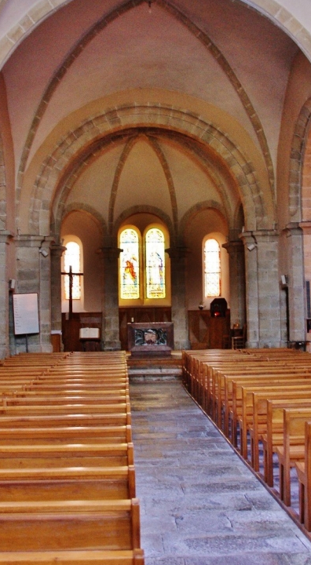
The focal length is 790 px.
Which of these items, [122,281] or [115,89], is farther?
[122,281]

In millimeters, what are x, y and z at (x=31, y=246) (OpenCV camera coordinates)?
(-3016, -898, 19184)

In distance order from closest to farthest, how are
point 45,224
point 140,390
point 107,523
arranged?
point 107,523, point 140,390, point 45,224

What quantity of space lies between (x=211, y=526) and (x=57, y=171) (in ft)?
49.3

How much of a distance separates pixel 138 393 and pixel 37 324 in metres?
3.75

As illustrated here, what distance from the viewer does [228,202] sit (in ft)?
82.0

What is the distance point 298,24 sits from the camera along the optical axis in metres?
13.1

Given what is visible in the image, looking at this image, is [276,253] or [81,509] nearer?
[81,509]

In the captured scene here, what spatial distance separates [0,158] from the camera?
55.6 feet

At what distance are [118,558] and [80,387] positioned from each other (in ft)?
21.0

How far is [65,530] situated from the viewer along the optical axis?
2.87 metres

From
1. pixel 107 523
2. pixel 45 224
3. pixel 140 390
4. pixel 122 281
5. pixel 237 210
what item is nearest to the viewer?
pixel 107 523

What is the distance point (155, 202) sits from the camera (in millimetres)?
28422

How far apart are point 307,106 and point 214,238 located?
13.1 metres

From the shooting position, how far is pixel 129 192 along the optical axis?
28.2 m

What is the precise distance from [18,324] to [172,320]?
1032 centimetres

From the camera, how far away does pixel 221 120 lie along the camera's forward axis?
20.4 meters

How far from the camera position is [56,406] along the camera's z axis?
683 centimetres

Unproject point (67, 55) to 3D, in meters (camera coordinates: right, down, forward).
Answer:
(-2.00, -5.19, 17.70)

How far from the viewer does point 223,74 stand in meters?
19.1

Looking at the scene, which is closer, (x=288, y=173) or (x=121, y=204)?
(x=288, y=173)

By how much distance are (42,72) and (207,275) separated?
522 inches

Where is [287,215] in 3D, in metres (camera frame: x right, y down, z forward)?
(3.07, -1.57, 18.24)
